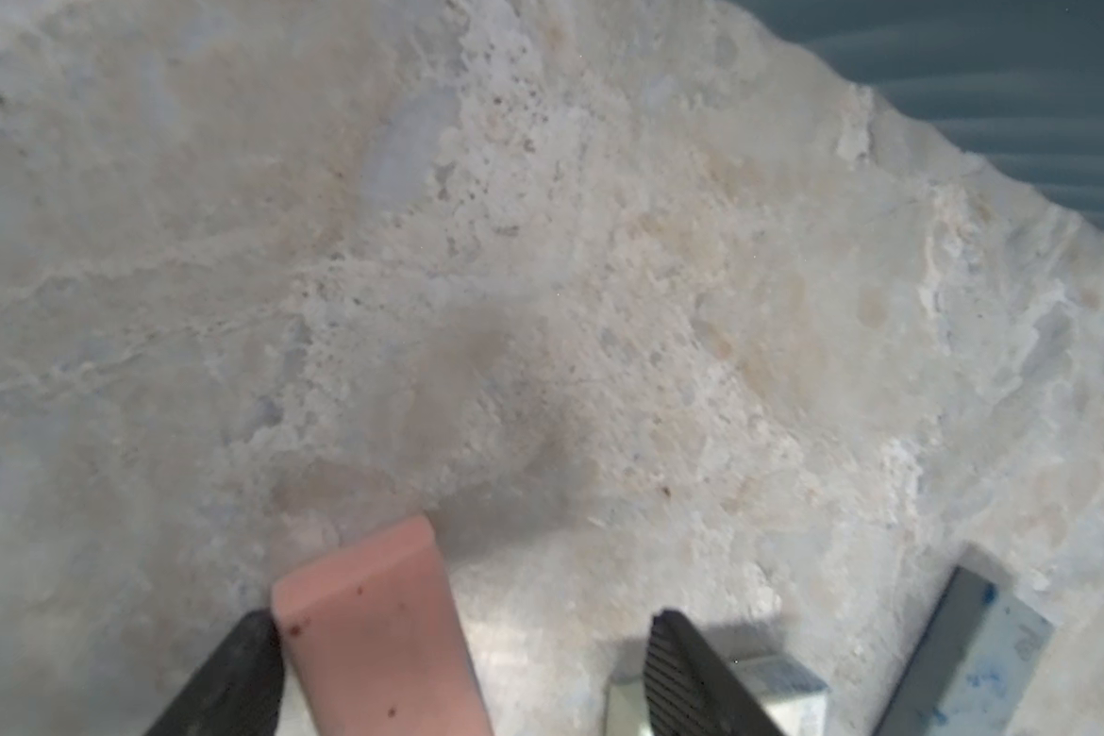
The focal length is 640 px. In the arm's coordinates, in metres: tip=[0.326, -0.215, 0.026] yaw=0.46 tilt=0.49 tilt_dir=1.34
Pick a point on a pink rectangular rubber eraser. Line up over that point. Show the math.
Pink rectangular rubber eraser: at (364, 610)
Where the gripper would land: (465, 627)
Gap right in the picture ~ -0.015 m
Gap up in the picture ~ 0.005 m
Picture right, in the arm's axes = (cos(yaw), sin(yaw)) = (cos(0.46), sin(0.46)) = (0.896, 0.444)
Picture up, in the arm's axes = (-sin(yaw), cos(yaw)) = (-0.444, 0.896)
Move = gap right * picture right + gap up * picture up = -0.015 * (0.896, 0.444) + 0.005 * (-0.444, 0.896) = (-0.016, -0.002) m
Target = tip + move = (0.326, -0.215) + (-0.016, -0.002) = (0.310, -0.217) m
Length of the move = sqrt((-0.016)**2 + (-0.002)**2) = 0.016 m
Lined up before the move (within 0.02 m)? 0.016 < 0.02, so yes
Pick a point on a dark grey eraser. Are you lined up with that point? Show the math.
Dark grey eraser: at (968, 673)
Where the gripper would land: (465, 627)
Gap right in the picture ~ 0.116 m
Gap up in the picture ~ -0.035 m
Picture right, in the arm's axes = (cos(yaw), sin(yaw)) = (cos(0.46), sin(0.46)) = (0.896, 0.444)
Picture up, in the arm's axes = (-sin(yaw), cos(yaw)) = (-0.444, 0.896)
Move = gap right * picture right + gap up * picture up = 0.116 * (0.896, 0.444) + (-0.035) * (-0.444, 0.896) = (0.119, 0.020) m
Target = tip + move = (0.326, -0.215) + (0.119, 0.020) = (0.445, -0.195) m
Length of the move = sqrt(0.119**2 + 0.020**2) = 0.121 m
Lined up (within 0.02 m)? 0.121 >= 0.02, so no
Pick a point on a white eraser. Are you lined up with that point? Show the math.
White eraser: at (786, 688)
Where the gripper would land: (465, 627)
Gap right in the picture ~ 0.064 m
Gap up in the picture ~ -0.025 m
Picture right, in the arm's axes = (cos(yaw), sin(yaw)) = (cos(0.46), sin(0.46)) = (0.896, 0.444)
Picture up, in the arm's axes = (-sin(yaw), cos(yaw)) = (-0.444, 0.896)
Move = gap right * picture right + gap up * picture up = 0.064 * (0.896, 0.444) + (-0.025) * (-0.444, 0.896) = (0.068, 0.006) m
Target = tip + move = (0.326, -0.215) + (0.068, 0.006) = (0.394, -0.209) m
Length of the move = sqrt(0.068**2 + 0.006**2) = 0.068 m
Lined up (within 0.02 m)? 0.068 >= 0.02, so no
